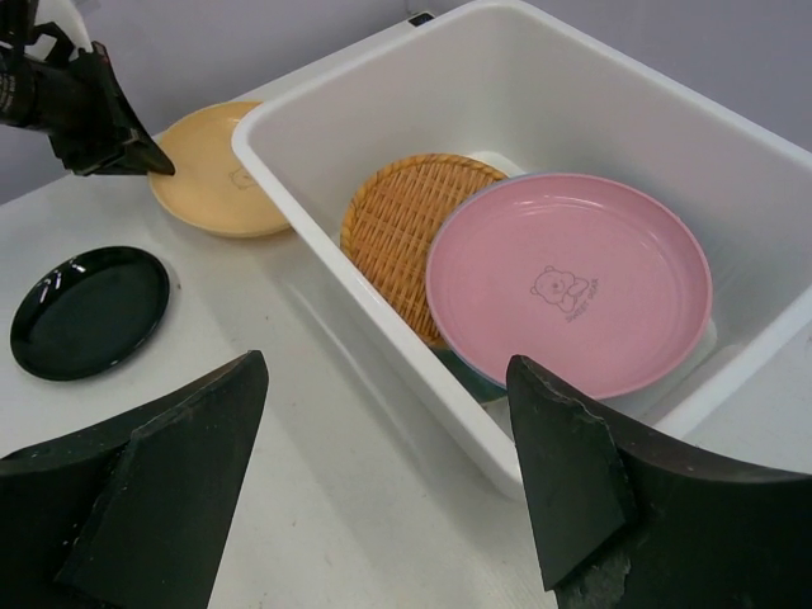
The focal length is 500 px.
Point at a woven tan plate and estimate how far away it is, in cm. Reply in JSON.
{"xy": [406, 229], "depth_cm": 41.6}
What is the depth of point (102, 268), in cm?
50.3
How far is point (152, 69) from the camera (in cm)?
60.4
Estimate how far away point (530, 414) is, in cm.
12.4
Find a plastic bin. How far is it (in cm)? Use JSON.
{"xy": [546, 89], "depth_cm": 43.1}
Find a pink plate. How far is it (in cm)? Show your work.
Location: (569, 287)
Opposite edges: (427, 263), (711, 304)
Span in pixels = sqrt((711 - 427)^2 + (304 - 263)^2) = 287 px
Actual span: about 19.5 cm
Depth = focal length * actual span / span in pixels = 500 * 19.5 / 287 = 34.0 cm
